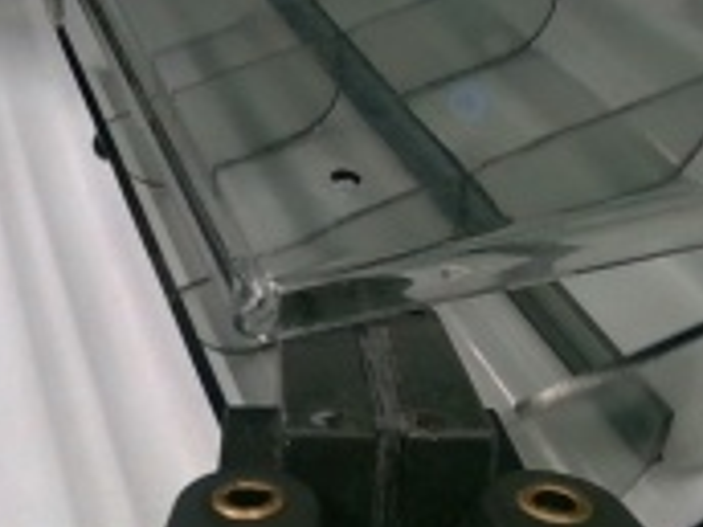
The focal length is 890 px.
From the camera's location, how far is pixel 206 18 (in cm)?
25.6

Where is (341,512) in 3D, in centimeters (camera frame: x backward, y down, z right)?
(-7.4, 2.1, -0.1)

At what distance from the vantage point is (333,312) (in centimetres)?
9.1

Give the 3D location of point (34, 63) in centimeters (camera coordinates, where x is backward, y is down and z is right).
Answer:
(-26.9, -6.2, -9.9)

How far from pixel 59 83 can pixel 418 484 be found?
0.724ft

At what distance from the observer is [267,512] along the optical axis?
0.07 m

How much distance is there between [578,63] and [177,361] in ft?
0.42

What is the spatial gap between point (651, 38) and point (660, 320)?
0.07 meters

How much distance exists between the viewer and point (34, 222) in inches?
8.56

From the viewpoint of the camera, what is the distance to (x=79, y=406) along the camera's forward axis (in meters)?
0.18

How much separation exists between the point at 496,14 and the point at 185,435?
5.20 inches

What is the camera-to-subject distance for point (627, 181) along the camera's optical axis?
20.1cm

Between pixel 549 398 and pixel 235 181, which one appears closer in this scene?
pixel 549 398

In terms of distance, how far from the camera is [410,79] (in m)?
0.23

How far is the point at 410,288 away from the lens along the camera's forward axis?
94mm

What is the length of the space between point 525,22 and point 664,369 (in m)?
0.14

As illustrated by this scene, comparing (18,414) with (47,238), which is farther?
(47,238)

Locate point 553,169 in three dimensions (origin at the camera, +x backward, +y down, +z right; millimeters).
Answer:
(-202, -21, 44)

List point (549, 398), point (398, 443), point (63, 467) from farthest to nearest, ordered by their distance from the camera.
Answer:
point (63, 467) > point (549, 398) > point (398, 443)

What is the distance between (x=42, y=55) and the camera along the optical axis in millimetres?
272

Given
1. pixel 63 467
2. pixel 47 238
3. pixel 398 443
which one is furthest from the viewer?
pixel 47 238

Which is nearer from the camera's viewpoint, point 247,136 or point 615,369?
point 615,369
